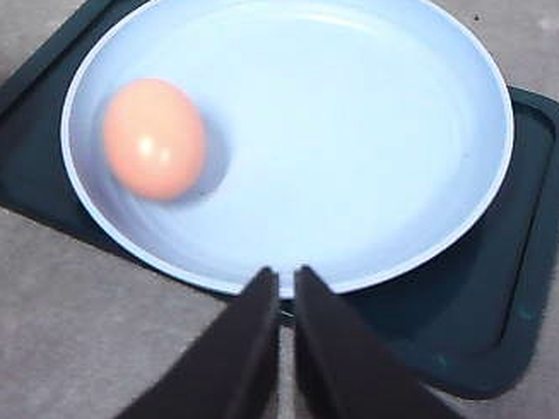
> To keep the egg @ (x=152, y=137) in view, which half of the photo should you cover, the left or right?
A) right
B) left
A)
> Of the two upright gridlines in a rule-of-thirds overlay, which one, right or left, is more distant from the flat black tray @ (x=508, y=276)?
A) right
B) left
B)
